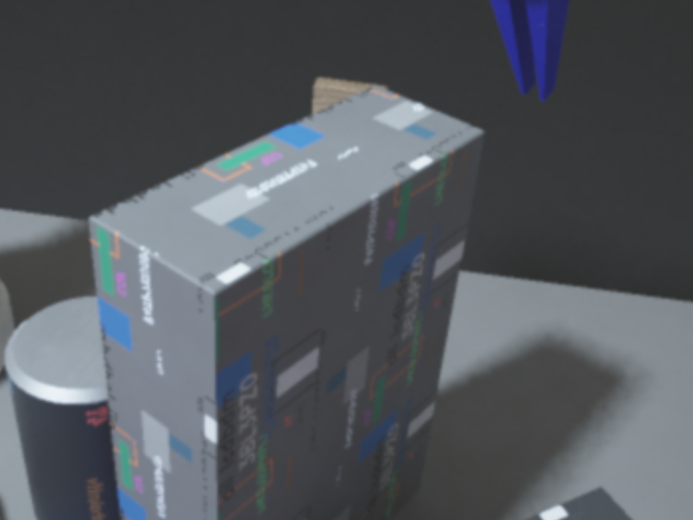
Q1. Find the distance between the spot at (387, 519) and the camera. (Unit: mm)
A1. Approximately 483 mm.

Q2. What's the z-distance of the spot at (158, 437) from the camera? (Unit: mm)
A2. Approximately 336 mm.

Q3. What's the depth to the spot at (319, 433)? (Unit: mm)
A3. Approximately 372 mm.

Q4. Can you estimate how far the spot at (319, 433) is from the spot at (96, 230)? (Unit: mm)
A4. Approximately 129 mm.

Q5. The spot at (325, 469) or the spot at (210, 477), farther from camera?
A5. The spot at (325, 469).

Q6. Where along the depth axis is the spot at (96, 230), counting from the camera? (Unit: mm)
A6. Approximately 301 mm.

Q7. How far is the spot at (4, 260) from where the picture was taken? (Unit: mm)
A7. Approximately 652 mm.

